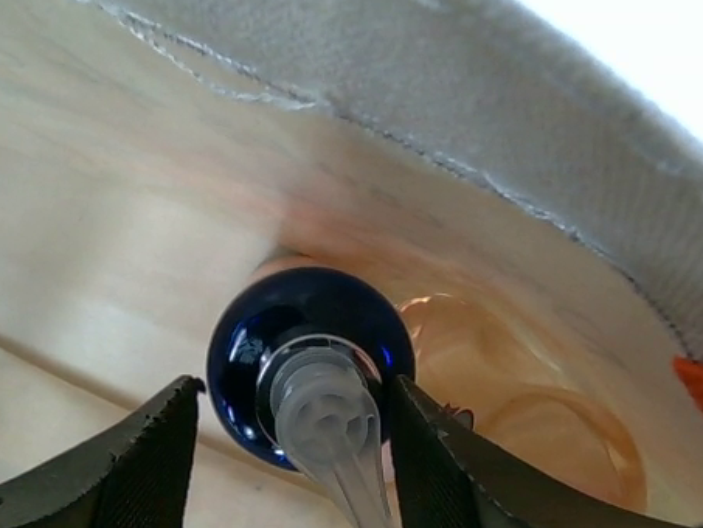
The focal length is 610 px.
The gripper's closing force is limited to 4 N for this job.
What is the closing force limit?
4 N
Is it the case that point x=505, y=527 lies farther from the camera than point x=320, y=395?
No.
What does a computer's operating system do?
It manages the computer's hardware and lets other programs run on it.
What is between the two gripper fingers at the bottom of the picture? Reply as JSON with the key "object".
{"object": "shiny dark blue round top with a clear plastic nozzle"}
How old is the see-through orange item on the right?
Can't tell from the photo
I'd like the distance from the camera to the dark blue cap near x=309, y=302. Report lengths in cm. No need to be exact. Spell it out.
Fifteen centimetres.
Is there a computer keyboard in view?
No
